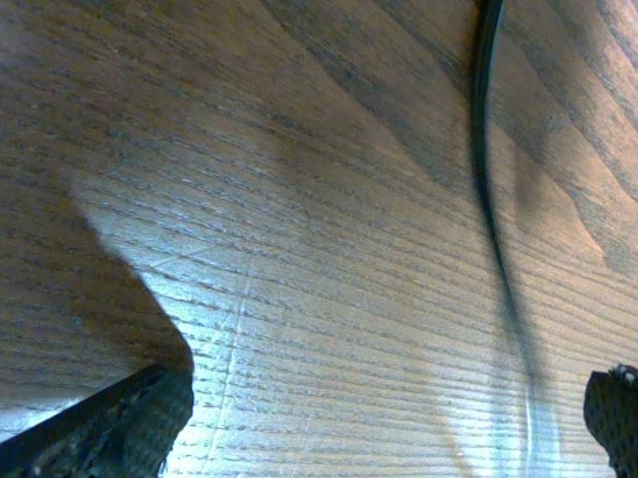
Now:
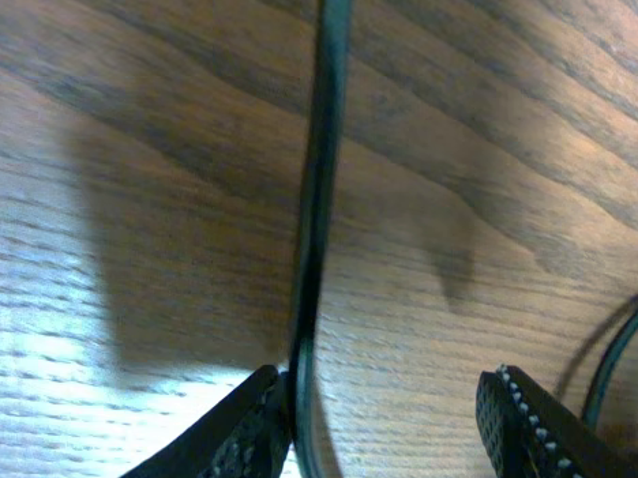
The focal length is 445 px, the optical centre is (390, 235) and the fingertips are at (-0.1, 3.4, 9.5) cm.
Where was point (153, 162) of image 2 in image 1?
[390, 147]
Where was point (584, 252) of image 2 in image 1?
[632, 254]
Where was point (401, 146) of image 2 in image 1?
[550, 157]
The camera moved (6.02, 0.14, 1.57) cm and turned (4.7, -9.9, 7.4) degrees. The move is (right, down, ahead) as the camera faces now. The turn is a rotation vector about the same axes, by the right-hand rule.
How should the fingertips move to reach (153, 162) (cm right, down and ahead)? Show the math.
Same point in image 1: (390, 147)
Lens distortion: small
With the camera's turn undone = (390, 147) rotated by (-4.7, 9.9, -7.4) degrees = (458, 179)
Disparity in x = 458 - 153 = 305 px
Pixels from centre = 458 - 390 = 68 px
Depth = (focal length * move right - pixels from centre * move ahead) / disparity = (445 * 6.02 - 68 * 1.57) / 305 = (2678.9 - 106.76) / 305 = 2572.14 / 305 = 8.4 cm
Right of the camera = (x - centre x) * depth / focal length = (153 - 390) * 8.4 / 445 = -4.5 cm
Down from the camera = (y - centre y) * depth / focal length = (162 - 235) * 8.4 / 445 = -1.4 cm
Offset = (right, down, depth) - fingertips = (-4.5, -1.4, 8.4) - (-0.1, 3.4, 9.5) = (-4.4, -4.8, -1.1) cm
Would closing now pinch that exact spot? no
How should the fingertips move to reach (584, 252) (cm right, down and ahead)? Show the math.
Same point in image 1: (632, 254)
Lens distortion: small
With the camera's turn undone = (632, 254) rotated by (-4.7, 9.9, -7.4) degrees = (747, 255)
Disparity in x = 747 - 584 = 163 px
Pixels from centre = 747 - 390 = 357 px
Depth = (focal length * move right - pixels from centre * move ahead) / disparity = (445 * 6.02 - 357 * 1.57) / 163 = (2678.9 - 560.49) / 163 = 2118.41 / 163 = 13.0 cm
Right of the camera = (x - centre x) * depth / focal length = (584 - 390) * 13.0 / 445 = 5.7 cm
Down from the camera = (y - centre y) * depth / focal length = (252 - 235) * 13.0 / 445 = 0.5 cm
Offset = (right, down, depth) - fingertips = (5.7, 0.5, 13.0) - (-0.1, 3.4, 9.5) = (5.8, -2.9, 3.5) cm
Would closing now pinch that exact spot? no
